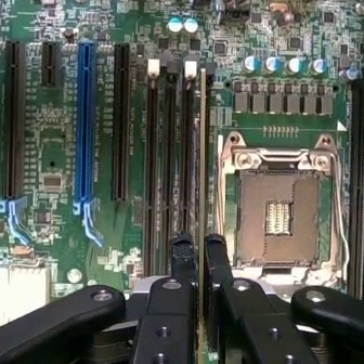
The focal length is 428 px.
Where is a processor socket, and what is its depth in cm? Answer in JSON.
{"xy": [282, 213], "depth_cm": 25.6}
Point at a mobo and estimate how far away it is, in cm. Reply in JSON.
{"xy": [50, 148], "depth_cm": 25.0}
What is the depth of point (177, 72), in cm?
23.6
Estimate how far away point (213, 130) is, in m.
0.26
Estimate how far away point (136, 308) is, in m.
0.11
